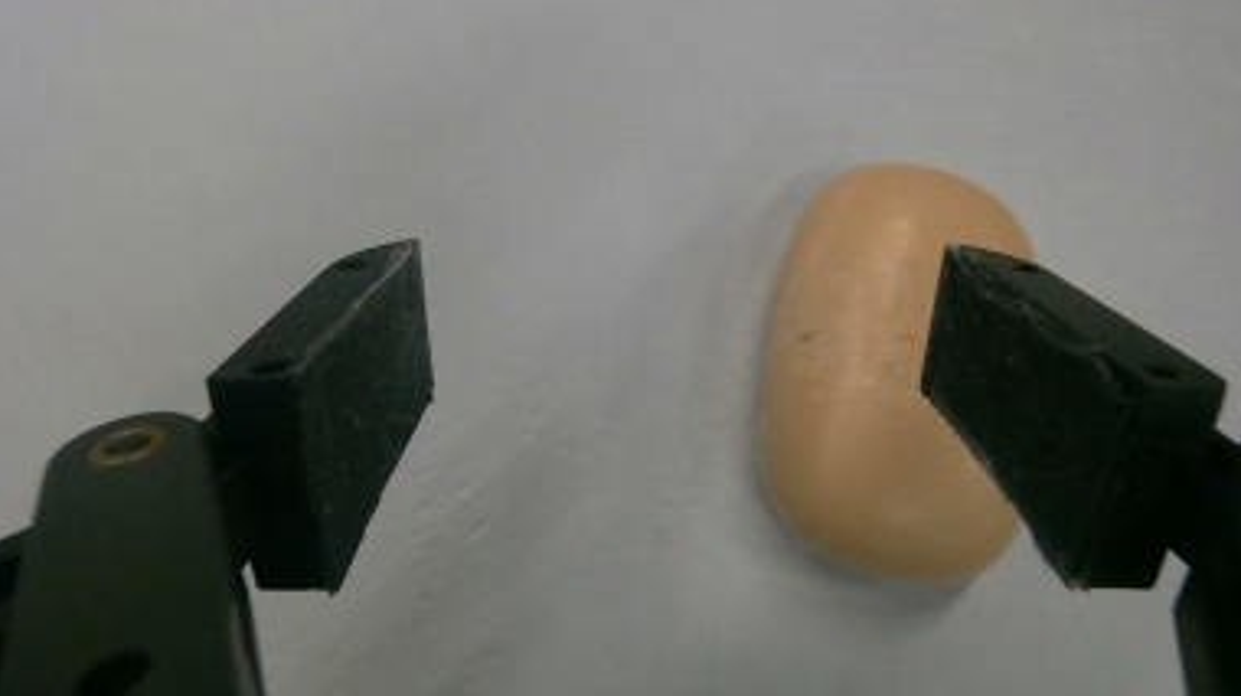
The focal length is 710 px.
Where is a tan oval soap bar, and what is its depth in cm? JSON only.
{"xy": [886, 495], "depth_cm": 13.6}
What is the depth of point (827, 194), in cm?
16.7
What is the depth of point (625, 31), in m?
0.202
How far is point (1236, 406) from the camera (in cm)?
17.1
